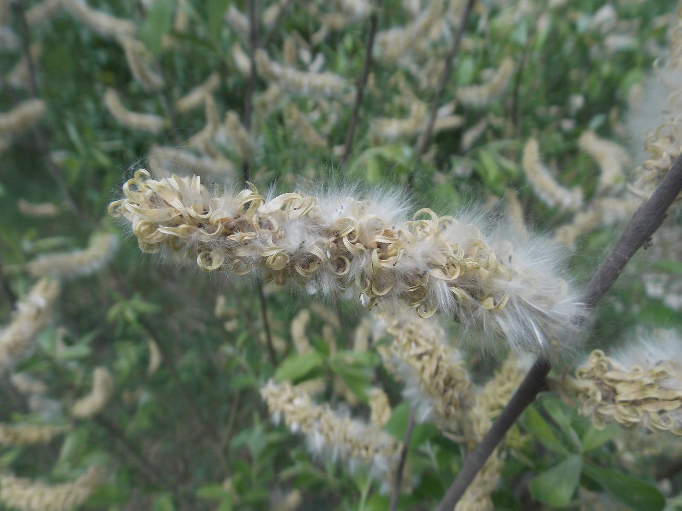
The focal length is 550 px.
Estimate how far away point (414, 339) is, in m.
0.109
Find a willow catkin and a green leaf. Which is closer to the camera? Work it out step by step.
Willow catkin: pixel (361, 252), depth: about 8.2 cm
Green leaf: pixel (298, 366), depth: about 13.9 cm
Comparison: 8.2 < 13.9
Answer: willow catkin
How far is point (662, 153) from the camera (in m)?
0.094
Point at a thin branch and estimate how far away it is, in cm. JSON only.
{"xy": [266, 324], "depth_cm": 15.5}
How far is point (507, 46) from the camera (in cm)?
22.4
